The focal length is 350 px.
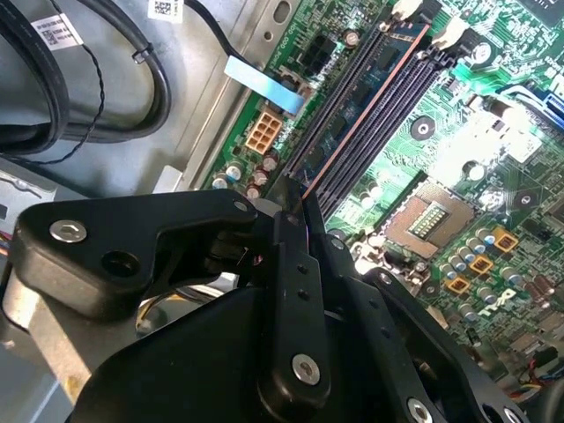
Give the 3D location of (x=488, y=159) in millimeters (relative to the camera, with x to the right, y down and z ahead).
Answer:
(107, -27, 179)

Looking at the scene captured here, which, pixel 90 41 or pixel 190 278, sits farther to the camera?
pixel 90 41

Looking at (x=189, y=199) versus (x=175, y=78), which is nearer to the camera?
(x=189, y=199)

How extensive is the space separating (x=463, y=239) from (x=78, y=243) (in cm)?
19.8

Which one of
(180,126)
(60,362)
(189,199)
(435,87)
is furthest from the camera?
(180,126)

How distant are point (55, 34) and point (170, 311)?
6.96 inches

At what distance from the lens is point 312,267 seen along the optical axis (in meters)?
0.10

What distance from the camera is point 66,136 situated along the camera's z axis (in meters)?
0.17

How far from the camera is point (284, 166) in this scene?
174 mm

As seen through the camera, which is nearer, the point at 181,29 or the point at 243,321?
the point at 243,321

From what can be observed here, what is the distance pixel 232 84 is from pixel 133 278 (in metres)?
0.13

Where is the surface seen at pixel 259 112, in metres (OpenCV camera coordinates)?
(-0.010, -0.047, 0.166)

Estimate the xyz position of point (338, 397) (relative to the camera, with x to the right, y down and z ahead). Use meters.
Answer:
(0.011, 0.037, 0.068)

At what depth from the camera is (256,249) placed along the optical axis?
112mm

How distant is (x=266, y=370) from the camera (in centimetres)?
6.2

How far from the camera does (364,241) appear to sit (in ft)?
0.66

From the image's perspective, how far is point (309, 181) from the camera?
0.586ft

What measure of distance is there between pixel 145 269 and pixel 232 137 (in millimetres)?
115

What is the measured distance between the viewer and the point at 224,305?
0.261ft

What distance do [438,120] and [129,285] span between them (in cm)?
15.9

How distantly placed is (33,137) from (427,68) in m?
0.18

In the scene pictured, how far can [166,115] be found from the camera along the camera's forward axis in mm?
177

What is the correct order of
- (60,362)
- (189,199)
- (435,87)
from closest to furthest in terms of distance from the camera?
(60,362), (189,199), (435,87)
